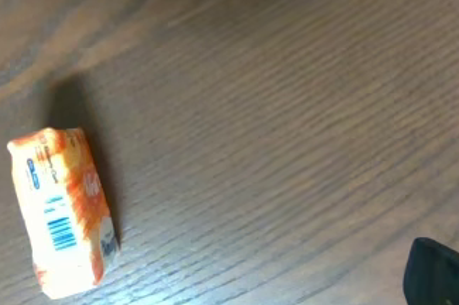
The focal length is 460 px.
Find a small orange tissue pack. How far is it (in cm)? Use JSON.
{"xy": [65, 212], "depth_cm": 20.5}
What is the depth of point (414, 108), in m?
0.245
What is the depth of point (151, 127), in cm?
25.6
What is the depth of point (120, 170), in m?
0.257
